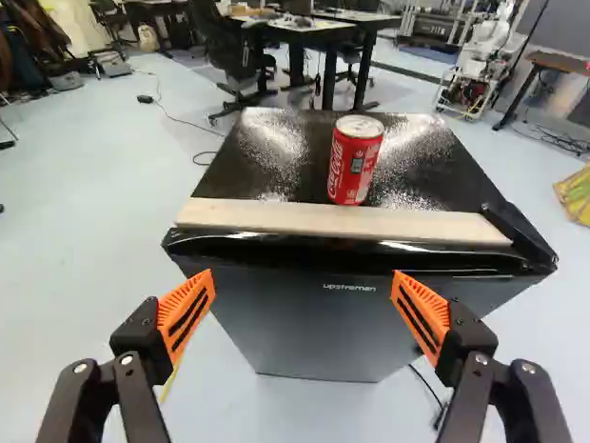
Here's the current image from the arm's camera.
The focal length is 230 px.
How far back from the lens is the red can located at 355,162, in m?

0.267 metres

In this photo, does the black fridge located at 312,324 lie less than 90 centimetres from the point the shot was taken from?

yes

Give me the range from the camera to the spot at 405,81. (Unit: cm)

338.9 centimetres

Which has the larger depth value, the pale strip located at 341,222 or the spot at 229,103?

the spot at 229,103

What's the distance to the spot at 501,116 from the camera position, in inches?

100.5 inches

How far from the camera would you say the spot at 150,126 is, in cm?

232.2 centimetres

